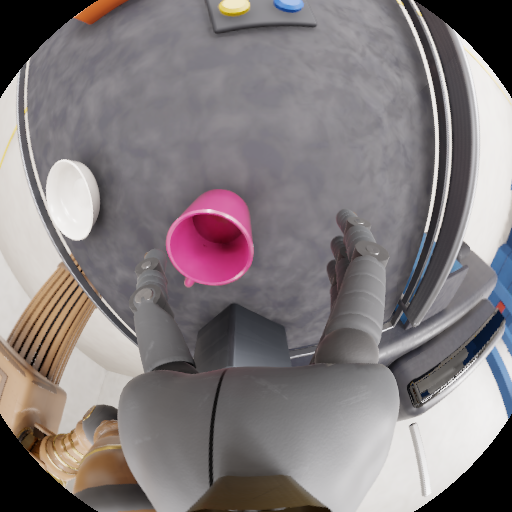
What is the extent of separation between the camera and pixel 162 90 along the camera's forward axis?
13.3 centimetres

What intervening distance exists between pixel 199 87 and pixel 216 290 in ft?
1.028

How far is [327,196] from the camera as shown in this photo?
0.227 meters

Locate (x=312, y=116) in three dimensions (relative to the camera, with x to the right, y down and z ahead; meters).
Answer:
(0.068, -0.169, 0.166)

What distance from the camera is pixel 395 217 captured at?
24.5cm

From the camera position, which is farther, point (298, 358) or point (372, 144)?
point (298, 358)

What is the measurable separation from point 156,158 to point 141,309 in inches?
7.88

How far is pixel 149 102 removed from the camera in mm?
140

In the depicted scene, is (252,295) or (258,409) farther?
(252,295)

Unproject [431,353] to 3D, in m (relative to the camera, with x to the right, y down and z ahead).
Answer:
(1.215, 0.675, 0.695)

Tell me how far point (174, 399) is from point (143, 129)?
0.265 meters

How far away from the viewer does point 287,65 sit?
12.6 cm

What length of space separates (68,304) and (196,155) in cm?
73.9

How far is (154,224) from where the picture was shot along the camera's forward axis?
23.7 centimetres

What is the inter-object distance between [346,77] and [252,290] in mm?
367

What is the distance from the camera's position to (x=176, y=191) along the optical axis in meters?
0.214

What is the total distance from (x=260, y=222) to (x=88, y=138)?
0.304m

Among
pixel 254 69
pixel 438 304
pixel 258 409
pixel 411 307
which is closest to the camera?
pixel 258 409

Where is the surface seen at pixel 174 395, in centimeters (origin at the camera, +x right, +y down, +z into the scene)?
(-1.8, 3.0, 2.8)

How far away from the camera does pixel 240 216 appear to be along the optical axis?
167 millimetres

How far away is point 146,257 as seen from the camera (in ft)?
0.396

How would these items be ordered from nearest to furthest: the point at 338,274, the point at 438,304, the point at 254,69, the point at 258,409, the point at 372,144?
the point at 258,409
the point at 338,274
the point at 254,69
the point at 372,144
the point at 438,304
